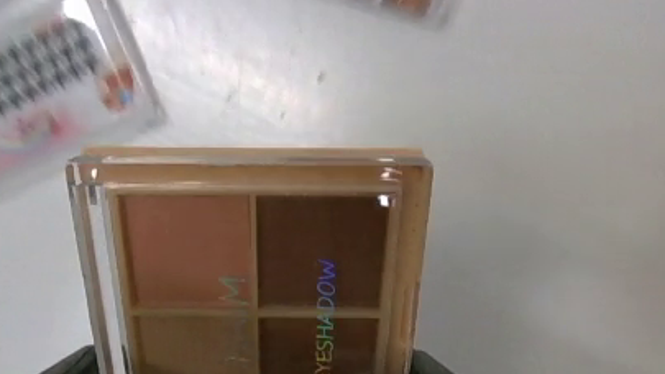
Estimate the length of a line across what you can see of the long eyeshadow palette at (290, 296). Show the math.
True size: about 6.7 cm
Edge pixels: (89, 296), (416, 296)
Size in pixels = 416 - 89 = 327 px
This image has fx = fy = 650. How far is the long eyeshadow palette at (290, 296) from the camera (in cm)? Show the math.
Depth = focal length * true size / size in pixels = 650 * 6.7 / 327 = 13.3 cm
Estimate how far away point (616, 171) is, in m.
0.272
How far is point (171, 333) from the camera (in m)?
0.136
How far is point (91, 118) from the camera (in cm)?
29.4
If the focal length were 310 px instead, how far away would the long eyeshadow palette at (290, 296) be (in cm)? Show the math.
Depth = focal length * true size / size in pixels = 310 * 6.7 / 327 = 6.4 cm
